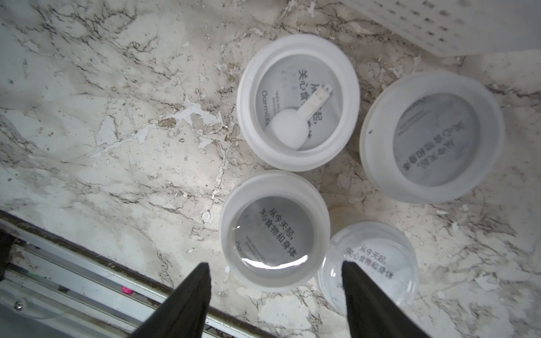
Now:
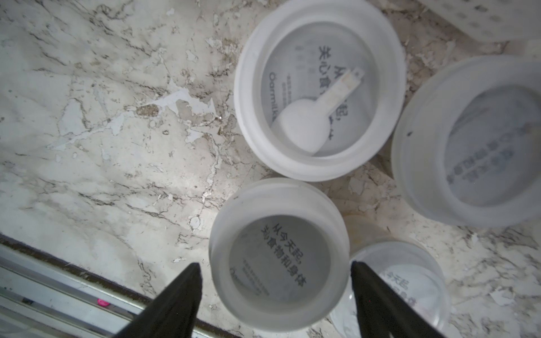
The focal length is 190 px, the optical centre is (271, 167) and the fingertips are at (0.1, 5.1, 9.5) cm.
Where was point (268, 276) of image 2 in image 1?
[265, 247]
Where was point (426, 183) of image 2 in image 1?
[384, 169]
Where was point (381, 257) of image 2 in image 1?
[359, 235]
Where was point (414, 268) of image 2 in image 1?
[387, 242]
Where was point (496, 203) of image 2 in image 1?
[443, 183]
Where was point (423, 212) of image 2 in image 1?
[387, 194]
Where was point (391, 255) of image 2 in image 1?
[368, 233]
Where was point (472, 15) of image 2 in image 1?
[426, 37]
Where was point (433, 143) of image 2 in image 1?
[386, 138]
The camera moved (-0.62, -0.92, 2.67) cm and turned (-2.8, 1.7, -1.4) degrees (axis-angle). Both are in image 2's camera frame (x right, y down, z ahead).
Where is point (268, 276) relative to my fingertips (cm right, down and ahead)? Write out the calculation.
Match in image 1: (265, 247)
Lens distortion: small
With the camera's turn undone = (265, 247) rotated by (2.8, -1.7, 1.4) degrees = (258, 236)
Disparity in y = 236 - 276 = -40 px
Pixels from centre = 236 - 167 = 69 px
Depth = (focal length × move down - pixels from centre × move ahead) / disparity = (190 × (-0.92) - 69 × 2.67) / (-40) = (-174.8 - 184.23) / (-40) = -359.03 / (-40) = 9.0 cm
Right of the camera ≈ -0.2 cm
Down from the camera ≈ 4.8 cm
Offset = (right, down, depth) - fingertips = (-0.2, 4.8, 9.0) - (0.1, 5.1, 9.5) = (-0.3, -0.3, -0.5) cm
Between the fingers? yes
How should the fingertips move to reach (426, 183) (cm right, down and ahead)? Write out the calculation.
Match in image 1: (384, 169)
Lens distortion: small
With the camera's turn undone = (384, 169) rotated by (2.8, -1.7, 1.4) degrees = (377, 162)
Disparity in x = 377 - 426 = -49 px
Pixels from centre = 377 - 271 = 106 px
Depth = (focal length × move right - pixels from centre × move ahead) / disparity = (190 × (-0.62) - 106 × 2.67) / (-49) = (-117.8 - 283.02) / (-49) = -400.82 / (-49) = 8.2 cm
Right of the camera = (x - centre x) × depth / focal length = (426 - 271) × 8.2 / 190 = 6.7 cm
Down from the camera = (y - centre y) × depth / focal length = (183 - 167) × 8.2 / 190 = 0.7 cm
Offset = (right, down, depth) - fingertips = (6.7, 0.7, 8.2) - (0.1, 5.1, 9.5) = (6.6, -4.4, -1.3) cm
Between the fingers? no
